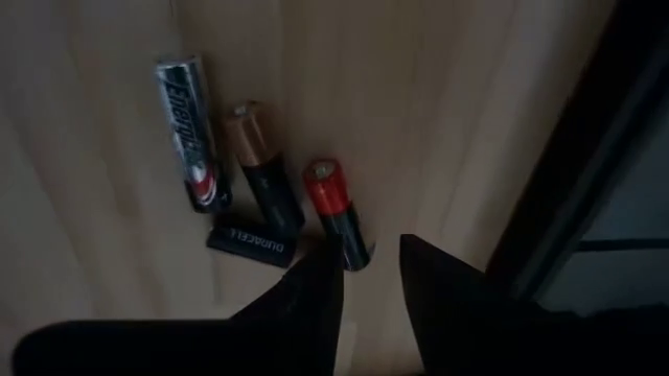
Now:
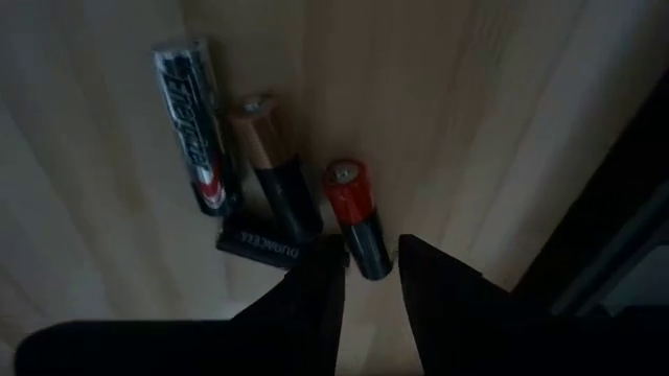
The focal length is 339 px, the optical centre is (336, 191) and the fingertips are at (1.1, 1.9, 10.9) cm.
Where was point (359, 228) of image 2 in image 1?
[337, 220]
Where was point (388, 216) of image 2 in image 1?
[363, 208]
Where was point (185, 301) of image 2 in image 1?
[173, 303]
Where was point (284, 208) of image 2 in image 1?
[270, 203]
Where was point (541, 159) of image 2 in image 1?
[492, 153]
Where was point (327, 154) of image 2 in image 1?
[306, 153]
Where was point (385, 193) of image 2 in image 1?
[359, 188]
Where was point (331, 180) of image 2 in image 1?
[311, 176]
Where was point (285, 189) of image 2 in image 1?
[271, 185]
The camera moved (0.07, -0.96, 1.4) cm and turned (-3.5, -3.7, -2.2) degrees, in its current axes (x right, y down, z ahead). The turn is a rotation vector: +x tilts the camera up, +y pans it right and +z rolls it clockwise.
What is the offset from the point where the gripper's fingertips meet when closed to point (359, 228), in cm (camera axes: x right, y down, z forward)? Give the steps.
Match in image 1: (337, 220)
Lens distortion: small
Without the rotation = (337, 220) rotated by (3.5, 3.7, 2.2) degrees = (358, 200)
Disparity in y = 200 - 228 = -28 px
Pixels from centre = 200 - 191 = 9 px
Depth = (focal length * move down - pixels from centre * move ahead) / disparity = (339 * (-0.96) - 9 * 1.4) / (-28) = (-325.44 - 12.6) / (-28) = -338.04 / (-28) = 12.1 cm
Right of the camera = (x - centre x) * depth / focal length = (359 - 336) * 12.1 / 339 = 0.8 cm
Down from the camera = (y - centre y) * depth / focal length = (228 - 191) * 12.1 / 339 = 1.3 cm
From the fingertips = (right, down, depth) - fingertips = (0.8, 1.3, 12.1) - (1.1, 1.9, 10.9) = (-0.3, -0.6, 1.2) cm
Between the fingers? maybe
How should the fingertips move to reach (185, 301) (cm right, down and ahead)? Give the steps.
Match in image 1: (173, 303)
Lens distortion: small
Without the rotation = (173, 303) rotated by (3.5, 3.7, 2.2) degrees = (198, 272)
Disparity in y = 272 - 301 = -29 px
Pixels from centre = 272 - 191 = 81 px
Depth = (focal length * move down - pixels from centre * move ahead) / disparity = (339 * (-0.96) - 81 * 1.4) / (-29) = (-325.44 - 113.4) / (-29) = -438.84 / (-29) = 15.1 cm
Right of the camera = (x - centre x) * depth / focal length = (185 - 336) * 15.1 / 339 = -6.7 cm
Down from the camera = (y - centre y) * depth / focal length = (301 - 191) * 15.1 / 339 = 4.9 cm
From the fingertips = (right, down, depth) - fingertips = (-6.7, 4.9, 15.1) - (1.1, 1.9, 10.9) = (-7.8, 3.0, 4.2) cm
Between the fingers? no
